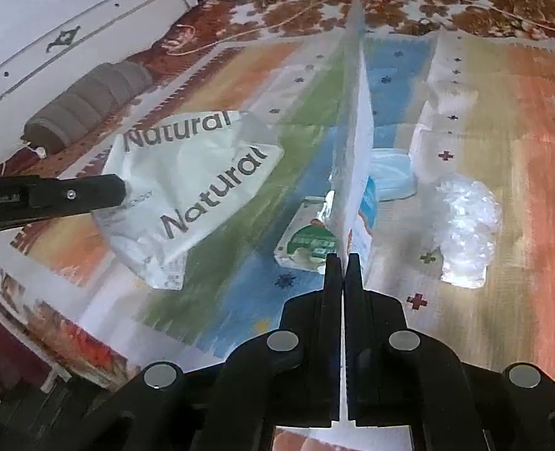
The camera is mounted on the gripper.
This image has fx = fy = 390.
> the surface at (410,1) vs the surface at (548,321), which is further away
The surface at (410,1).
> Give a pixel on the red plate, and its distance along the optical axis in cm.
Not visible.
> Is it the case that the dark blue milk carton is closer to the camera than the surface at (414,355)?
Not visible.
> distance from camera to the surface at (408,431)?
28.2 cm.
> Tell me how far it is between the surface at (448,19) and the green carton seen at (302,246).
80.3 cm.
